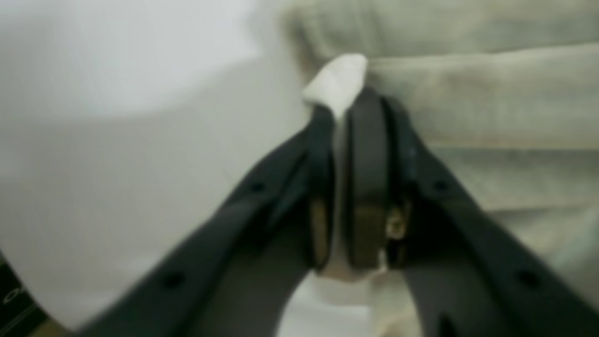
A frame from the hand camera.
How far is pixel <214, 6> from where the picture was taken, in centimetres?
15.0 cm from the camera.

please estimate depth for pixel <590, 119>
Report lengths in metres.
0.101 m or so.

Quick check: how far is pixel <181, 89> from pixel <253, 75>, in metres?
Straight line: 0.035 m.

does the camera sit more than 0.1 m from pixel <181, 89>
Yep.

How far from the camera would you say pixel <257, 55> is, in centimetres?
It's 15.1 cm away.

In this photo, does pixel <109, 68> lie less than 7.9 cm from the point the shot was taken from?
Nope.

